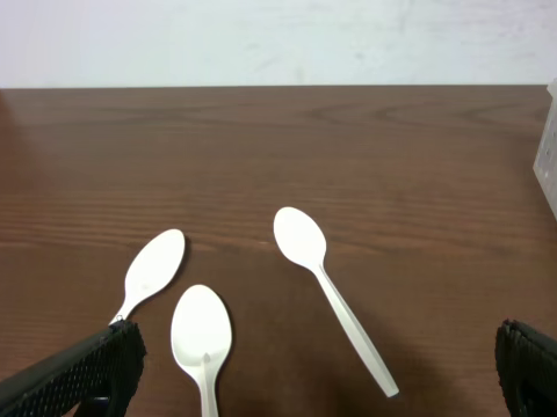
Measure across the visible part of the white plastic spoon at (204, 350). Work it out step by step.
Actual size: about 3.6 cm
Edges: (172, 350), (229, 350)
Size in pixels = 229 - 172 = 57 px
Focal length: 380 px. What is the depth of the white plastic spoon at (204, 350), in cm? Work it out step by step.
Depth = focal length * actual size / size in pixels = 380 * 3.6 / 57 = 24.0 cm
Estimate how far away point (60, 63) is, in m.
0.567
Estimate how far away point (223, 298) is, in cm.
27.4
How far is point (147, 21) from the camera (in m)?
0.524
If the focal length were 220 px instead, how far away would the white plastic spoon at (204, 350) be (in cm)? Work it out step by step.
Depth = focal length * actual size / size in pixels = 220 * 3.6 / 57 = 13.9 cm
